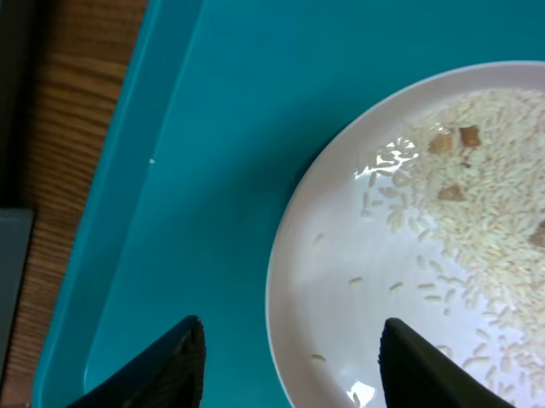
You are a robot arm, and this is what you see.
For this image, determine the depth of point x=224, y=196. Answer in m. Just the number.
0.169
For this image, determine the depth of point x=344, y=341. Answer in m. Just the number.
0.163
For this image, determine the depth of point x=278, y=68. Answer in m. Just the number.
0.162
For this image, determine the depth of point x=535, y=42. Answer in m. Just the number.
0.148
For this image, determine the depth of point x=505, y=37. Answer in m. Just the number.
0.149
For this image, determine the depth of point x=360, y=186. Answer in m. Just the number.
0.157
Distance of point x=248, y=339 from the lens (m)? Just the number.
0.173
